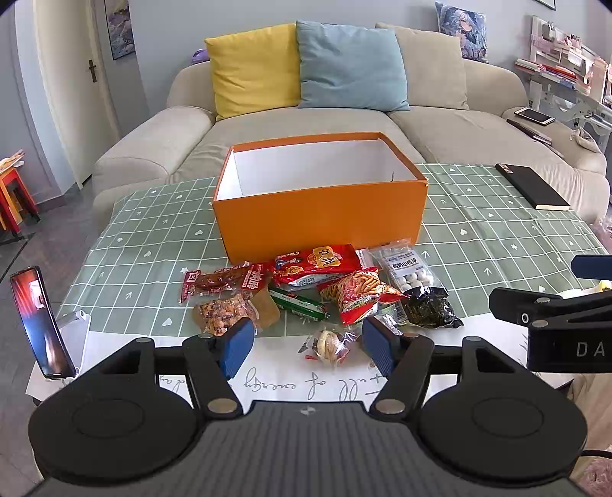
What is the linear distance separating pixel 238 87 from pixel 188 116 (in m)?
0.24

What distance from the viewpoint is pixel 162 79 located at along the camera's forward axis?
4.043 feet

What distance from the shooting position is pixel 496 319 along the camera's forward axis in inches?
12.58

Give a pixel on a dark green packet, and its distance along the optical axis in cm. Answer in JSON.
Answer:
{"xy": [430, 307], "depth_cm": 31.9}

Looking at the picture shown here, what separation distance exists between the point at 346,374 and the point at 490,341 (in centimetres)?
19.2

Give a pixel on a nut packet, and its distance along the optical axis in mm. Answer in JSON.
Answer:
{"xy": [224, 316], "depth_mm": 332}

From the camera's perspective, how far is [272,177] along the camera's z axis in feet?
1.84

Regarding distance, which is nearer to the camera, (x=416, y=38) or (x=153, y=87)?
(x=416, y=38)

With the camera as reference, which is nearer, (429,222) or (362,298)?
(362,298)

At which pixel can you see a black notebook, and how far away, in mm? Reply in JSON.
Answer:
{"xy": [531, 187], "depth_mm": 549}

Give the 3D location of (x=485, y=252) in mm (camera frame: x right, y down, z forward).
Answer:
(298, -5, 412)

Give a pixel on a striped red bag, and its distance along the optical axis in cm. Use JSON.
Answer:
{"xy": [355, 294], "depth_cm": 31.0}

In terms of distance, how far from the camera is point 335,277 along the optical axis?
0.35 metres

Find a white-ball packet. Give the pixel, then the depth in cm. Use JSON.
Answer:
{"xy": [406, 265], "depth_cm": 38.4}

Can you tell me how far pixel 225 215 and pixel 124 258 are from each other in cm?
26.7

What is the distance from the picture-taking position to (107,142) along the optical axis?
7.113 feet

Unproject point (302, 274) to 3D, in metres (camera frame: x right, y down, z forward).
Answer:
(-0.006, 0.022, 0.344)

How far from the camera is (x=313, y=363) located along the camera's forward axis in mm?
308

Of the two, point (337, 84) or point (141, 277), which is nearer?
point (141, 277)

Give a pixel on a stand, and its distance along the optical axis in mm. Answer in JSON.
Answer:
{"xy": [75, 335], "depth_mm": 323}

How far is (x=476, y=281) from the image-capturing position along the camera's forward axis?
0.37 m

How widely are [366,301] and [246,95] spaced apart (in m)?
1.08

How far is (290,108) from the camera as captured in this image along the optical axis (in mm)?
1060
